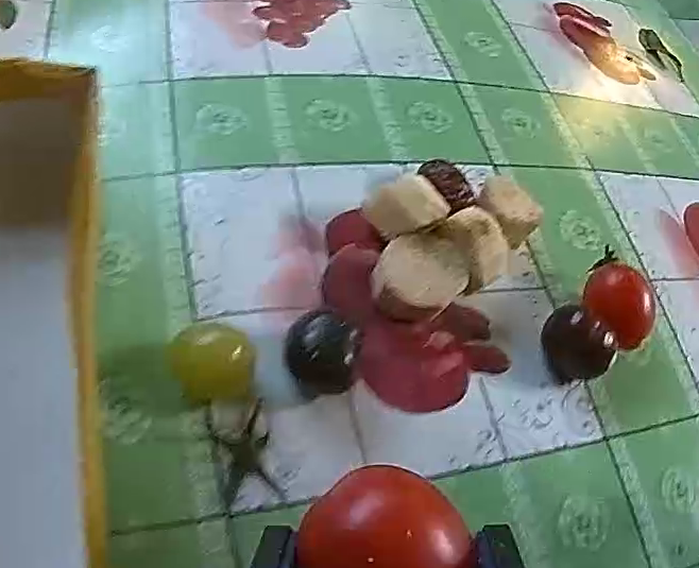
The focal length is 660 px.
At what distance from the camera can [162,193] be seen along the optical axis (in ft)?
0.803

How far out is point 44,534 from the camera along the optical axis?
163 millimetres

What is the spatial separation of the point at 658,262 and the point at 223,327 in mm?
212

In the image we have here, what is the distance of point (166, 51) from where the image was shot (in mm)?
292

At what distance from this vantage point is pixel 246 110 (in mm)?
280

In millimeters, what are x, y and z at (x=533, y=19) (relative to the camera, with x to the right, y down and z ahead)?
(118, -178, 397)

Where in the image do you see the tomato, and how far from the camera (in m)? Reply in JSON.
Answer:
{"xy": [386, 550], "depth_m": 0.100}

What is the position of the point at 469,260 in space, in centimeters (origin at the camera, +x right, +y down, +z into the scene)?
(4.3, -0.9, 23.3)

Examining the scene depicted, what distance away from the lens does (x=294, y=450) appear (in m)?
0.199

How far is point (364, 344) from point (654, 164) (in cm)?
22.2

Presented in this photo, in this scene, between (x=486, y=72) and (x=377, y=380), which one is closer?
(x=377, y=380)

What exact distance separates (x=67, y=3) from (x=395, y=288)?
0.231 m

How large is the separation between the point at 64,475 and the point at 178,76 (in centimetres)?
18.6

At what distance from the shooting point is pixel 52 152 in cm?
23.0

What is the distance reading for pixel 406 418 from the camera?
21.5cm

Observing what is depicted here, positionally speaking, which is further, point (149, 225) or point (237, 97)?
point (237, 97)

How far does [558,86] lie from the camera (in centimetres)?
35.5
